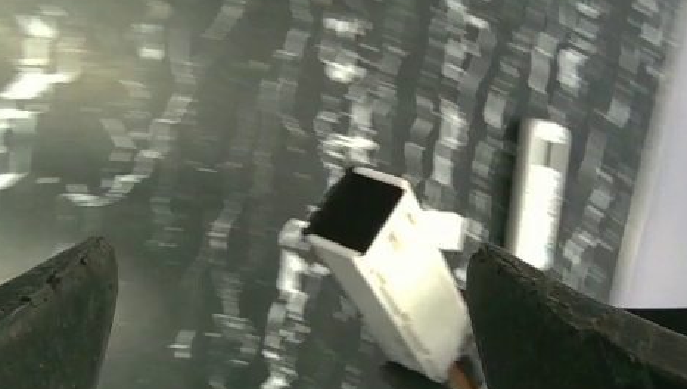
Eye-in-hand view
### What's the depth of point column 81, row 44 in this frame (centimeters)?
It's about 29.2 centimeters away.

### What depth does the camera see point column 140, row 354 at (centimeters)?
34.1 centimeters from the camera.

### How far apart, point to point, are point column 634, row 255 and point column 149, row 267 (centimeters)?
About 65.8 centimeters.

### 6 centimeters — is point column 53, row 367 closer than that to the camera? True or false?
False.

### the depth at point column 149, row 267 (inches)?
That's 13.2 inches.

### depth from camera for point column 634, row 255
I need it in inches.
Somewhere near 31.7 inches.

